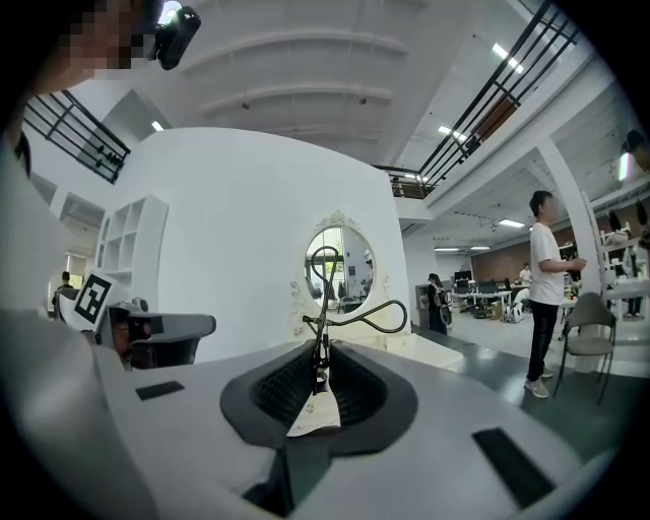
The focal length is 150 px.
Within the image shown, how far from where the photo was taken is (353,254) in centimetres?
99.3

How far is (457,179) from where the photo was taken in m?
1.869

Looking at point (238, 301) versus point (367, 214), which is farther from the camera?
point (367, 214)

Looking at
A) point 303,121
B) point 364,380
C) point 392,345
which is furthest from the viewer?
point 303,121

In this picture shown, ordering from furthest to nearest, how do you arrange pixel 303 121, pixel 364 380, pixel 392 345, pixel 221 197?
pixel 303 121
pixel 221 197
pixel 392 345
pixel 364 380

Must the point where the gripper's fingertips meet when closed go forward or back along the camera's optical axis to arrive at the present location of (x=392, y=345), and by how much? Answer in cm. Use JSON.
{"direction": "forward", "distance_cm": 59.3}

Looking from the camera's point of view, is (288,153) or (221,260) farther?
(288,153)

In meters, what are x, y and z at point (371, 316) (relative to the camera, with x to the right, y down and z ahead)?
(0.275, 0.340, 0.899)

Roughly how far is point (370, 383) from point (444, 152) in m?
3.866

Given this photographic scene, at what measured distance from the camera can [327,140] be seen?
3930 mm

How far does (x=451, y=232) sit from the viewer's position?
12.288 ft

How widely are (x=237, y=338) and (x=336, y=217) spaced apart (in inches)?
37.71

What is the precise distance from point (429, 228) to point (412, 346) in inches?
144.17

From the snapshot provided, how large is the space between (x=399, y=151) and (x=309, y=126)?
2.659 meters

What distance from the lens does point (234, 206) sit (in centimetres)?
89.5

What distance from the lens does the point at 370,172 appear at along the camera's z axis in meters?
1.124

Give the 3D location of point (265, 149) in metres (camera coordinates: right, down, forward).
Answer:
(-0.506, -0.926, 1.052)

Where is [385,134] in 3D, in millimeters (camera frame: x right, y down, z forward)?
(1715, -3721, 3558)

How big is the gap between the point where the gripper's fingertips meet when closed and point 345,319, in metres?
0.853

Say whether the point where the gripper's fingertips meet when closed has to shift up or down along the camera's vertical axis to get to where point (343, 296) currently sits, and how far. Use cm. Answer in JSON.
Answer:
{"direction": "down", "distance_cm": 16.3}

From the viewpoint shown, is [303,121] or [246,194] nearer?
[246,194]

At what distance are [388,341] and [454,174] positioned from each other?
2875 millimetres

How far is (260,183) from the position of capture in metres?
0.968

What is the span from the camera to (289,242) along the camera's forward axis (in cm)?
93.0

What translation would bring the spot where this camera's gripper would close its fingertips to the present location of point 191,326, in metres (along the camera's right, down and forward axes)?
(-0.152, 0.023, 0.031)

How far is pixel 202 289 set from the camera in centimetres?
74.7

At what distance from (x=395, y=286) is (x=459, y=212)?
3198 mm
